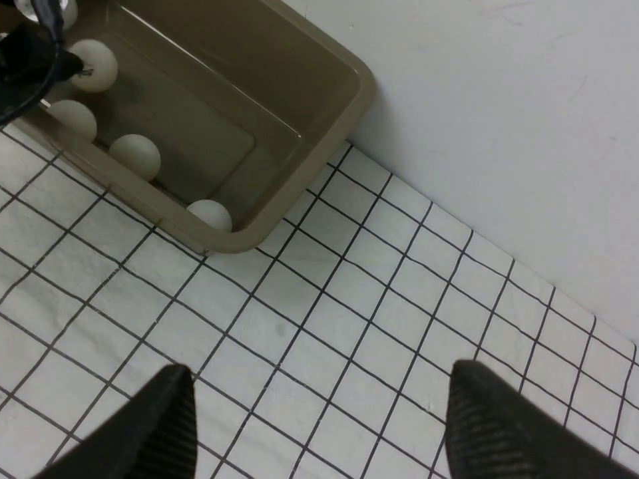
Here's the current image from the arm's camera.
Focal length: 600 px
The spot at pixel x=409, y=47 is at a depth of 497 millimeters.
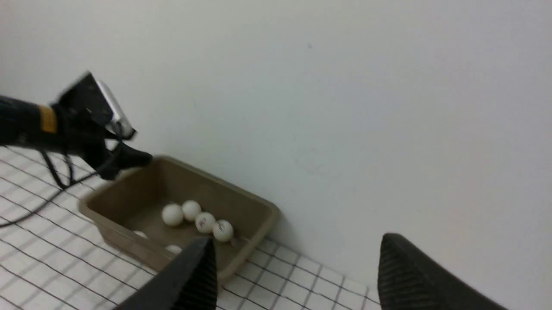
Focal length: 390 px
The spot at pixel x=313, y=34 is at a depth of 540 millimeters.
